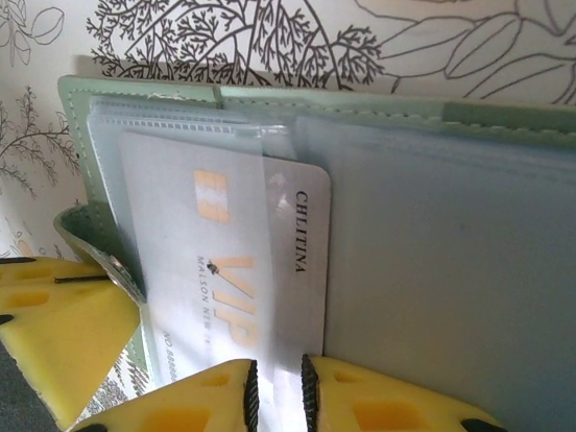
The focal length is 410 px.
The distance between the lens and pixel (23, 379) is 9.9 cm.
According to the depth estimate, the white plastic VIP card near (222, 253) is 9.3 cm from the camera.
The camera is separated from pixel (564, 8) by 5.1 cm.
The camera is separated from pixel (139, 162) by 10.0 cm.
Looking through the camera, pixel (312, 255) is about 8.0 cm away.
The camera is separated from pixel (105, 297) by 11.9 cm.
